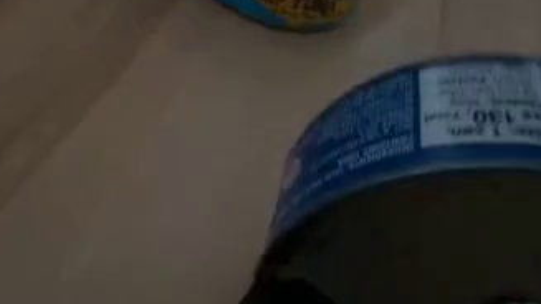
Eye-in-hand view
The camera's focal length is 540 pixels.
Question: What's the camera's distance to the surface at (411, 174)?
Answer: 9cm.

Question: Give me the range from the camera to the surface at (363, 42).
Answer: 25cm.

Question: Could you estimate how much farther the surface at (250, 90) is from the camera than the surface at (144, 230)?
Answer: 5cm.

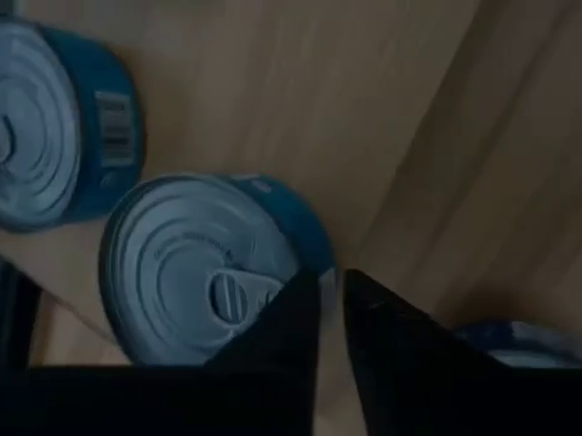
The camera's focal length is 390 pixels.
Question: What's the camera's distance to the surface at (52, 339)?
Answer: 30cm.

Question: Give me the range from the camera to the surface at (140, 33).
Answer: 16cm.

